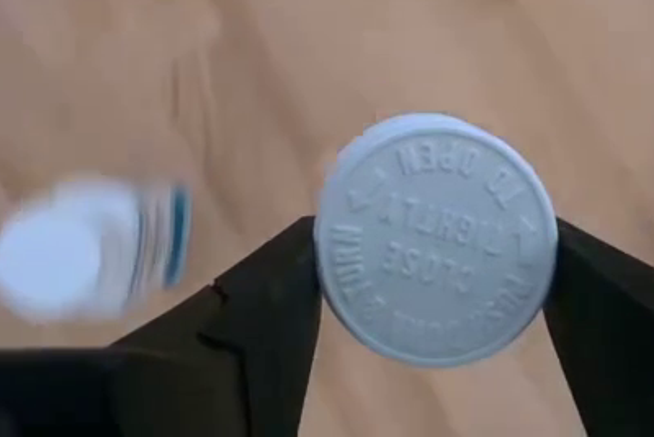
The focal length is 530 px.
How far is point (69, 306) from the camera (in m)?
0.184
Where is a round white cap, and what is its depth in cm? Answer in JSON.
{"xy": [434, 233], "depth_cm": 9.0}
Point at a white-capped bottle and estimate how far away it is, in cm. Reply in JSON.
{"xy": [89, 249], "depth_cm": 18.6}
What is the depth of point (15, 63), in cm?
27.4
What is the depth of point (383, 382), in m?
0.262
